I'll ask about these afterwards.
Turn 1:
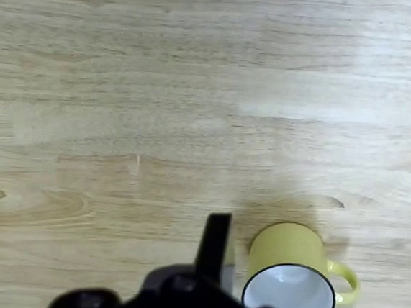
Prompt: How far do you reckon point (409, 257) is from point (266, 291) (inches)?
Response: roughly 6.8 in

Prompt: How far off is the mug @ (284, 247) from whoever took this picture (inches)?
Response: Roughly 21.1 in from the viewpoint.

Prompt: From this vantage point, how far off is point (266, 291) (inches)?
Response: That's 23.0 in.

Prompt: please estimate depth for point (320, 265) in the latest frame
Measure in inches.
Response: Approximately 20.5 in.

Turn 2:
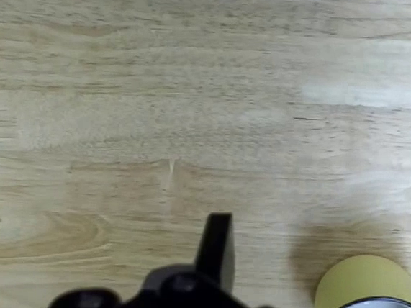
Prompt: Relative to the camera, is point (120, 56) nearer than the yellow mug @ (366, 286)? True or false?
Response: false

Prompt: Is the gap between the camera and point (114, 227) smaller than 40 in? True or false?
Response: true

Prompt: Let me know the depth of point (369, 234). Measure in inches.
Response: About 16.6 in.

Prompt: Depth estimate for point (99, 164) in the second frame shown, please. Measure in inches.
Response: It's about 17.6 in away.

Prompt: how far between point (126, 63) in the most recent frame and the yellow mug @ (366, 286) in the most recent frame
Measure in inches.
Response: It comes to 9.7 in.

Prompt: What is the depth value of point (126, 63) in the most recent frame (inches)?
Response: Looks like 16.7 in.

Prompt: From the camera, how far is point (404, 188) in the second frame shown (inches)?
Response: It's 16.0 in away.

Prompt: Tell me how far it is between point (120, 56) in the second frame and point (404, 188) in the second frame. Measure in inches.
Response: About 9.7 in.

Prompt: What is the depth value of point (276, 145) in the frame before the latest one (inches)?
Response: Maybe 21.4 in.

